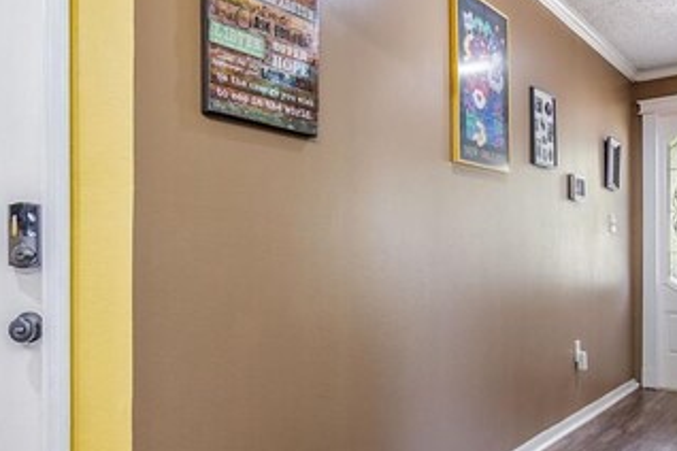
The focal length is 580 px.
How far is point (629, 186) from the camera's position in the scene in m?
4.68

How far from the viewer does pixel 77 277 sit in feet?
3.65

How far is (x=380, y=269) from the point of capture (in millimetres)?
1918

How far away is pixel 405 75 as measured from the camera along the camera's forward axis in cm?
211

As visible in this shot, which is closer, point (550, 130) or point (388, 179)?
point (388, 179)

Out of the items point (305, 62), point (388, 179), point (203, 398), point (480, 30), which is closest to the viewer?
point (203, 398)

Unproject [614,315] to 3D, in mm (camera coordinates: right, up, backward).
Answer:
(1829, -636, -4203)

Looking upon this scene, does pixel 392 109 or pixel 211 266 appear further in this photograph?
pixel 392 109

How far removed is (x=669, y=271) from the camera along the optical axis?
469 centimetres

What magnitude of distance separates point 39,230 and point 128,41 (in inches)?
16.5

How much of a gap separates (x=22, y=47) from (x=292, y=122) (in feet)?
2.20

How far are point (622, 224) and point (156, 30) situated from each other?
13.3 ft

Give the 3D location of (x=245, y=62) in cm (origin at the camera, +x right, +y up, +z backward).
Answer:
(-23, 39, -142)

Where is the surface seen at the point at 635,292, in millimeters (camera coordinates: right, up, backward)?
(2174, -528, -4672)

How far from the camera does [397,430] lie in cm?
196

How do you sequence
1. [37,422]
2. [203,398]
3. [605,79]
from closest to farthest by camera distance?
[37,422]
[203,398]
[605,79]

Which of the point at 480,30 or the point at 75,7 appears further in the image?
the point at 480,30

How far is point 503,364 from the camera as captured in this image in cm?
267

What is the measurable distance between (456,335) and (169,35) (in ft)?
5.20

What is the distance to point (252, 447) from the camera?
140 centimetres

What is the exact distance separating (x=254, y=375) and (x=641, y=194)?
4165 mm

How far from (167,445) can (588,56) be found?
12.0 ft

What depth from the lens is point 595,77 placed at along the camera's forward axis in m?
4.05
